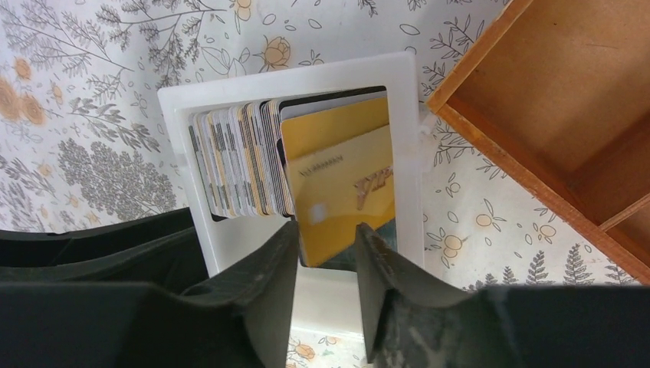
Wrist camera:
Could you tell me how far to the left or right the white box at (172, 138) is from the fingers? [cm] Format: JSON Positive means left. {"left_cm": 8}
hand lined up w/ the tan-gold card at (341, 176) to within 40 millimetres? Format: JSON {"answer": true}
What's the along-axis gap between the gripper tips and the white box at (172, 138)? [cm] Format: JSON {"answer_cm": 4}
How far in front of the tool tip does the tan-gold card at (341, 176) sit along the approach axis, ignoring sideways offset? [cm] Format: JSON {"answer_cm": 2}
